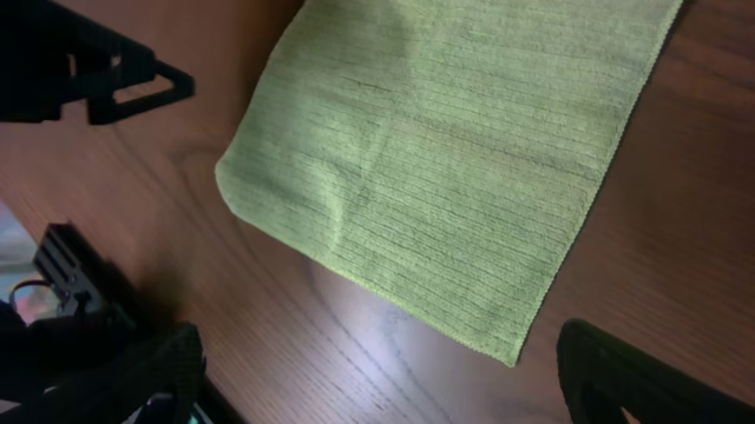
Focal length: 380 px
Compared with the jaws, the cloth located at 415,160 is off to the right.
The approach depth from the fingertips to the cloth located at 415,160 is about 0.214 m.
